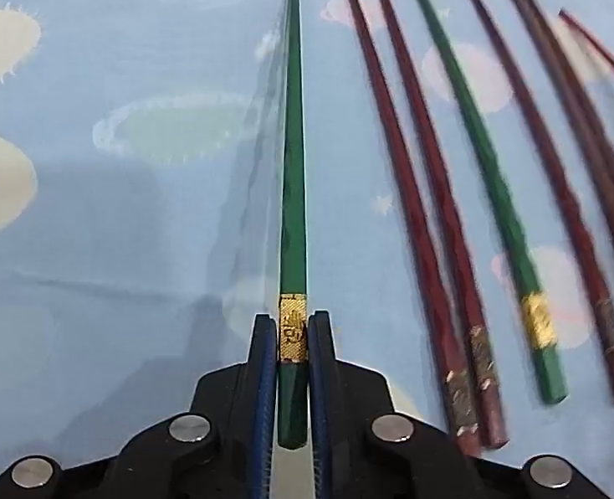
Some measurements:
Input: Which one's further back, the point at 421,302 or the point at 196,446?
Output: The farther one is the point at 421,302.
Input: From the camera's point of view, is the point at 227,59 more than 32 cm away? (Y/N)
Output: N.
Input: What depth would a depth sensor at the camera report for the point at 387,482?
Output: The point at 387,482 sits about 7.2 cm away.
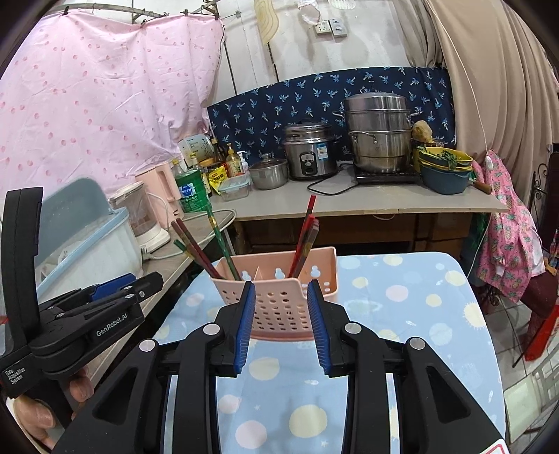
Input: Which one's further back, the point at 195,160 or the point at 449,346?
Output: The farther one is the point at 195,160.
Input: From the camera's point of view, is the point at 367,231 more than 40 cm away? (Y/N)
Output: Y.
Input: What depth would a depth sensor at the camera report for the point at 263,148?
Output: The point at 263,148 sits about 124.7 cm away.
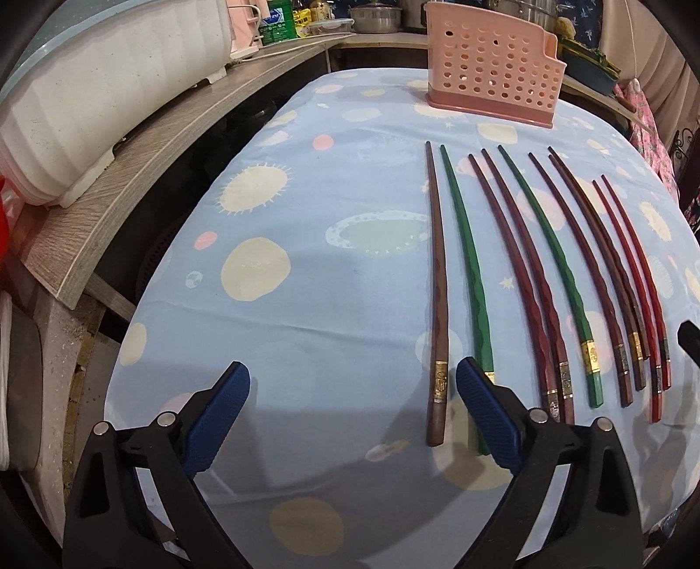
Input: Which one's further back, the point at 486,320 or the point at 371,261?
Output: The farther one is the point at 371,261.
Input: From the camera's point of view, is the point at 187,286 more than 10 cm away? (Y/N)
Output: Y.
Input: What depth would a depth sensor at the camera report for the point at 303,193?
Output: The point at 303,193 sits about 19.7 cm away.
